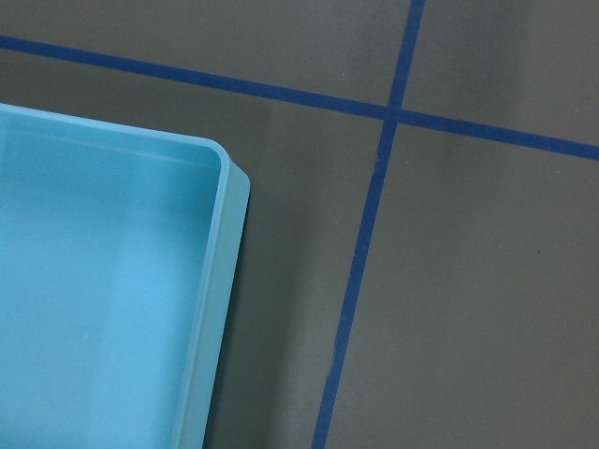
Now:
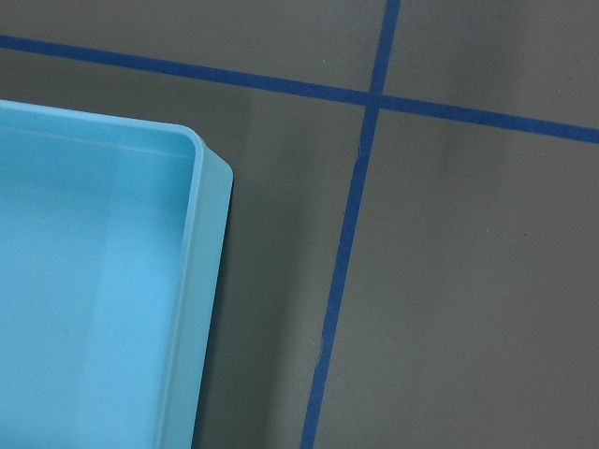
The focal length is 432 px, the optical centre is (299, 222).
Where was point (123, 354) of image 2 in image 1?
[135, 360]
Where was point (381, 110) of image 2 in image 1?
[399, 125]
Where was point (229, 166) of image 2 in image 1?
[248, 177]
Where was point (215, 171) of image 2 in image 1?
[237, 183]
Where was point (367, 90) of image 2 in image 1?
[385, 104]
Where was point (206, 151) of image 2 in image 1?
[230, 164]
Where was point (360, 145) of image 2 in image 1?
[377, 158]
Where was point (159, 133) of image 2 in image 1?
[184, 145]
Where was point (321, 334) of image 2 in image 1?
[334, 345]
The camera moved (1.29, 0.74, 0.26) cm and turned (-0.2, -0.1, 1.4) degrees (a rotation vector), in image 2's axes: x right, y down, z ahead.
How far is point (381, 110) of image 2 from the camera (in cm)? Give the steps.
Same point in image 1: (399, 125)
Lens distortion: small
Corrected for the turn = (399, 125) rotated by (0.2, 0.1, -1.4) degrees = (397, 121)
Shift in x = 397 - 381 = 16 px
Pixels from centre = 397 - 299 = 98 px
Depth = (focal length * move right - pixels from centre * move ahead) / shift = (432 * 1.29 - 98 * 0.26) / 16 = (557.28 - 25.48) / 16 = 531.8 / 16 = 33.2 cm
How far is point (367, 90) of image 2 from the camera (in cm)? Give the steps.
Same point in image 1: (385, 104)
Lens distortion: small
Corrected for the turn = (385, 104) rotated by (0.2, 0.1, -1.4) degrees = (383, 100)
Shift in x = 383 - 367 = 16 px
Pixels from centre = 383 - 299 = 84 px
Depth = (focal length * move right - pixels from centre * move ahead) / shift = (432 * 1.29 - 84 * 0.26) / 16 = (557.28 - 21.84) / 16 = 535.44 / 16 = 33.5 cm
